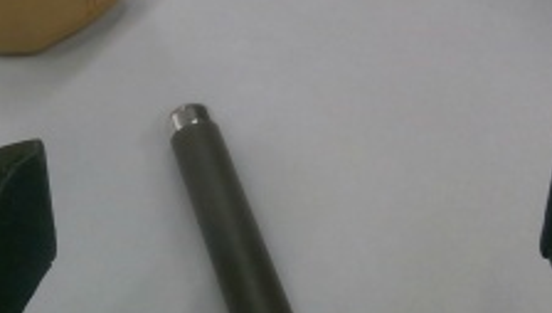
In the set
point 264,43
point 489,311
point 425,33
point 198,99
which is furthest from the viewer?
point 425,33

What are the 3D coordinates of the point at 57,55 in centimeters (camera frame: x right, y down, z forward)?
(-9.5, -4.4, 22.5)

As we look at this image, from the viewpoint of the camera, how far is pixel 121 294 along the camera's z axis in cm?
17.4

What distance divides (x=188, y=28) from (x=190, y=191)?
97 mm

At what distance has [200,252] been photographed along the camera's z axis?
0.187m

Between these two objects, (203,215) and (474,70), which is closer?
(203,215)

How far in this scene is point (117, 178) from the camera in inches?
7.77

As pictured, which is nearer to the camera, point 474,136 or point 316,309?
point 316,309

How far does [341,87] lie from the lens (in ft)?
0.798

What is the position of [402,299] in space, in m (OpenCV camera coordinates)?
(0.044, 0.049, 0.191)

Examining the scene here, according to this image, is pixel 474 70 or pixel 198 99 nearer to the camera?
pixel 198 99

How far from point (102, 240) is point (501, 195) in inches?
6.19

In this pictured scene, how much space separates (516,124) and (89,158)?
0.612 feet

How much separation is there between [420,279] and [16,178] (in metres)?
0.153

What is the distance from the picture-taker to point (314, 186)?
0.692 ft

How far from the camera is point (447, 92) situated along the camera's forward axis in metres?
0.252

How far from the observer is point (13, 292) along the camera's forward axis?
0.078m

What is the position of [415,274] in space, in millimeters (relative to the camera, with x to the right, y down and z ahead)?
(49, 42, 197)

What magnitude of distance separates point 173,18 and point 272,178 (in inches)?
3.84

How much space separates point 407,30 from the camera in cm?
27.3

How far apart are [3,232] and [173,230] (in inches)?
4.57

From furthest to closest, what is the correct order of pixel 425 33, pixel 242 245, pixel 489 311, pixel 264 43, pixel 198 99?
pixel 425 33 → pixel 264 43 → pixel 198 99 → pixel 489 311 → pixel 242 245

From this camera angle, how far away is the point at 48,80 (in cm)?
21.7
